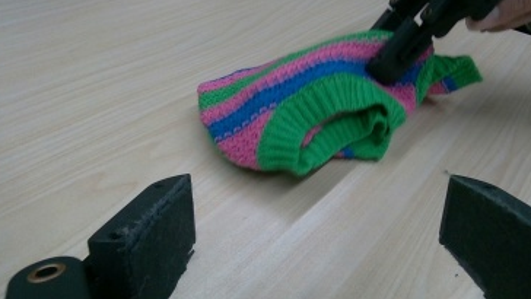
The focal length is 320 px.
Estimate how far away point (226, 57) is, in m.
0.297
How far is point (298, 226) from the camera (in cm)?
17.9
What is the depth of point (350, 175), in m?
0.207
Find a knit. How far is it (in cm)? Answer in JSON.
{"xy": [299, 110], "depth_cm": 18.5}
